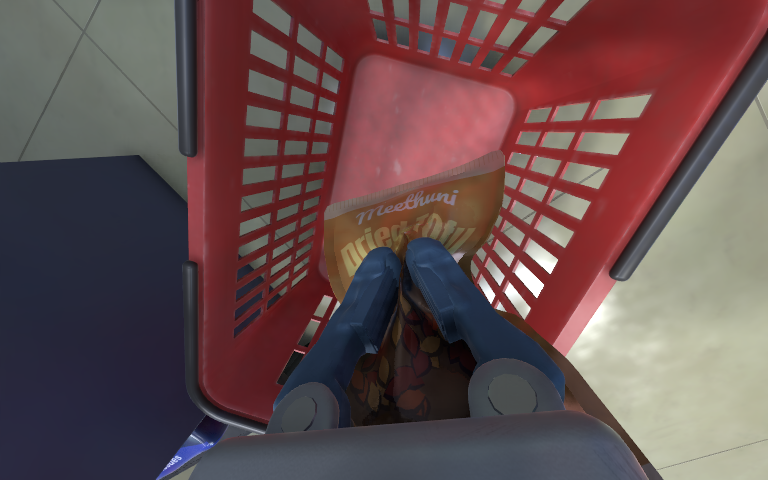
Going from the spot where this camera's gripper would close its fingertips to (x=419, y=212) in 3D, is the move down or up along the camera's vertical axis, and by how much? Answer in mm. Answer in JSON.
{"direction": "up", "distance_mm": 26}

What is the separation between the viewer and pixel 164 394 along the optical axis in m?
0.285

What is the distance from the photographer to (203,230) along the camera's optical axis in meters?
0.202

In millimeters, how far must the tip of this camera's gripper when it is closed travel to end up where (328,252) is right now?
72

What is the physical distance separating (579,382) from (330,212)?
16.9 centimetres

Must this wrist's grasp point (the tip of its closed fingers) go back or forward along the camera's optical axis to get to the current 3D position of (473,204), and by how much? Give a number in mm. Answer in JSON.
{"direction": "forward", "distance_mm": 30}

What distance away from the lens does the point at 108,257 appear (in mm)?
318

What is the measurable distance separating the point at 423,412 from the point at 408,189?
14.2 cm

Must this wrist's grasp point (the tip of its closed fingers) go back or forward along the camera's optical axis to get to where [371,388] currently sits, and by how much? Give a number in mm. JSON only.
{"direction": "back", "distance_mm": 28}

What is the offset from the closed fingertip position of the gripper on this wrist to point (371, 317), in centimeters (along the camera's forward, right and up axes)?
(-3.1, -1.4, -1.7)

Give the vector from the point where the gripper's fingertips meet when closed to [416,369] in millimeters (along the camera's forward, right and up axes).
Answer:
(-32, 1, -34)

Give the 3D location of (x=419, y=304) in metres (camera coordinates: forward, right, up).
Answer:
(0.110, 0.015, -0.026)

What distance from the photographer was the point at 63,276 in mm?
277

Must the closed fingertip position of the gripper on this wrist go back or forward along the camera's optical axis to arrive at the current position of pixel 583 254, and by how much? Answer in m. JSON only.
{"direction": "forward", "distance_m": 0.068}

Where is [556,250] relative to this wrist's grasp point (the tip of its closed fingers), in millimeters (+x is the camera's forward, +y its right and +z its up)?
(94, 129, 1)

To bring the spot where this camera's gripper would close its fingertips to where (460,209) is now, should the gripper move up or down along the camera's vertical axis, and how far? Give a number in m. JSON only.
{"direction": "up", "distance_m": 0.027}

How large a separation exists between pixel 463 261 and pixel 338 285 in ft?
0.235

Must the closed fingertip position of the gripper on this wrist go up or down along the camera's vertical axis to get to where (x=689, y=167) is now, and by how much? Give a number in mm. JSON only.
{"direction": "up", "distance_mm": 48}

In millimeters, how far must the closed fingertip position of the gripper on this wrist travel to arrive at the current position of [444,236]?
33

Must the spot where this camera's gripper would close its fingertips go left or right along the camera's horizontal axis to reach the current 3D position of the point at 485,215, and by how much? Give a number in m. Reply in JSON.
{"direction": "right", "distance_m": 0.045}
